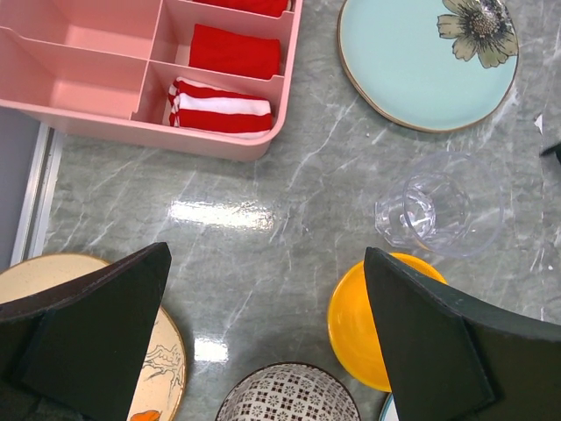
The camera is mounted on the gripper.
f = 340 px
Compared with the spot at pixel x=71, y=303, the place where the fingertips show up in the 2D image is higher.
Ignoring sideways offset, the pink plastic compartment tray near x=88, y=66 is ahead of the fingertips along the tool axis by 21cm.
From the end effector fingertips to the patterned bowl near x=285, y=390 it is 16cm.
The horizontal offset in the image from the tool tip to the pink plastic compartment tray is 17cm to the left.
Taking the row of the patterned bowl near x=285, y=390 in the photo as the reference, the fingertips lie above it.
